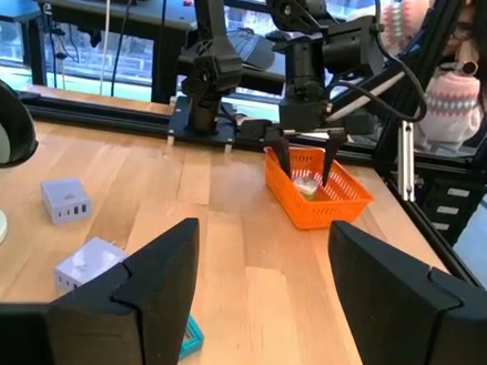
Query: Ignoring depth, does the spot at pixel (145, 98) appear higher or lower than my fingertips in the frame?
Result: higher
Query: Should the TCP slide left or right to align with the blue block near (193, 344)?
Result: left
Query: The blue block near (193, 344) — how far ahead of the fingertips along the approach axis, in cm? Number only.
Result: 14.4
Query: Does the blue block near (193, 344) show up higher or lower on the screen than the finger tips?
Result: lower
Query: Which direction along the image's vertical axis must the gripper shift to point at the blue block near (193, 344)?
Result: down
